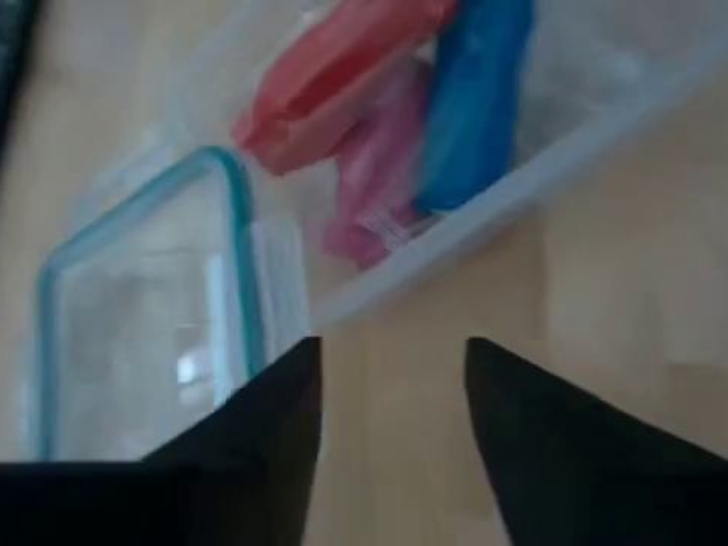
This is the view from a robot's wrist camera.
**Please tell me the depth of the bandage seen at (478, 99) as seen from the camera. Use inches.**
8.7 inches.

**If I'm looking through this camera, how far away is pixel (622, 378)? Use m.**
0.217 meters.

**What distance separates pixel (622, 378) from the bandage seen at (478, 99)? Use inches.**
5.5 inches.

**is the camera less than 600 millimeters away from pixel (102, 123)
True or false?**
True.

